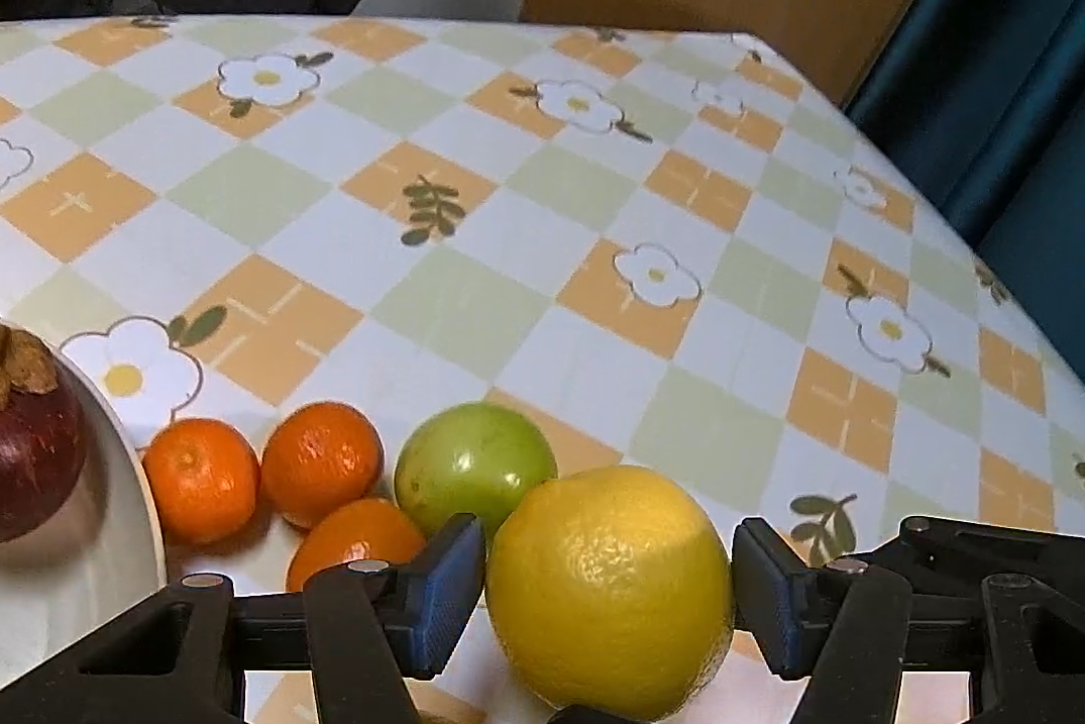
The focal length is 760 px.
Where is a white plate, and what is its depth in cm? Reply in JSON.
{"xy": [126, 480], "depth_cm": 17.6}
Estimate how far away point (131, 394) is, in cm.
21.6
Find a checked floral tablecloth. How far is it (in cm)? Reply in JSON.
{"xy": [520, 237], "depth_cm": 33.4}
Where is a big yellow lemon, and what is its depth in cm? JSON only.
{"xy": [611, 586], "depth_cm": 13.6}
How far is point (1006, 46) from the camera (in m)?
0.56
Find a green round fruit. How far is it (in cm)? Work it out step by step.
Pixel: (474, 464)
Edge pixels: (411, 519), (526, 416)
Size in pixels = √((526 - 411)² + (519 - 416)²) = 154 px
Physical size ≈ 4.5 cm
Distance = focal length · physical size / size in pixels = 760 · 4.5 / 154 = 22.2 cm
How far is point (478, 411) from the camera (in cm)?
21.4
